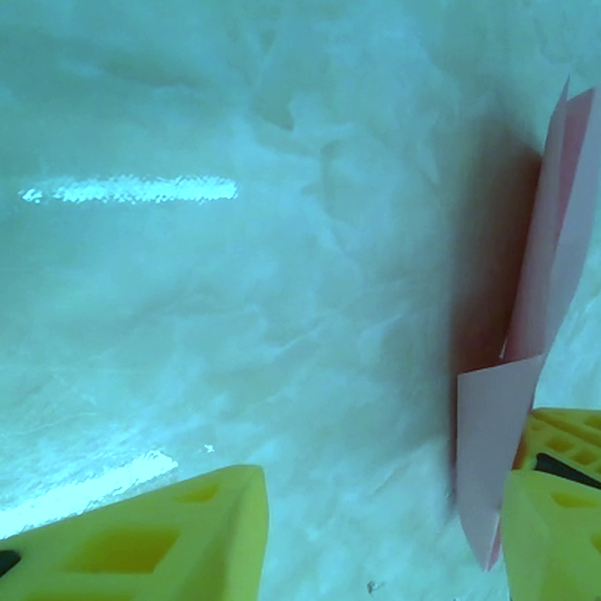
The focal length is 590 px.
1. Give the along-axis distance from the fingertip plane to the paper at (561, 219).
12.8 cm
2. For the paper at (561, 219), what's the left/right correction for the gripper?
right by 6.3 cm
